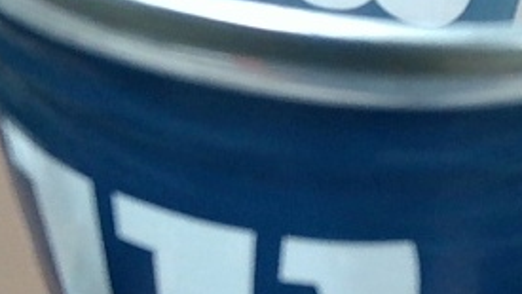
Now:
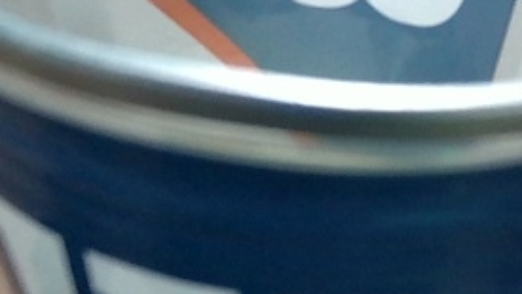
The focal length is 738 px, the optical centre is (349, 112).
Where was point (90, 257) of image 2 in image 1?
moved
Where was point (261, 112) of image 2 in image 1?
moved
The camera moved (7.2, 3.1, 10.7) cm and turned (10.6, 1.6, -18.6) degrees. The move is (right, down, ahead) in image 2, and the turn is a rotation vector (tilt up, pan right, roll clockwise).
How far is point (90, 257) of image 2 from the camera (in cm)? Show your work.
Same point in image 1: it moved, so can't triangulate
Estimated depth: about 8.0 cm
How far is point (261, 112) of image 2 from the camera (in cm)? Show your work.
Same point in image 1: it moved, so can't triangulate
Estimated depth: about 6.7 cm
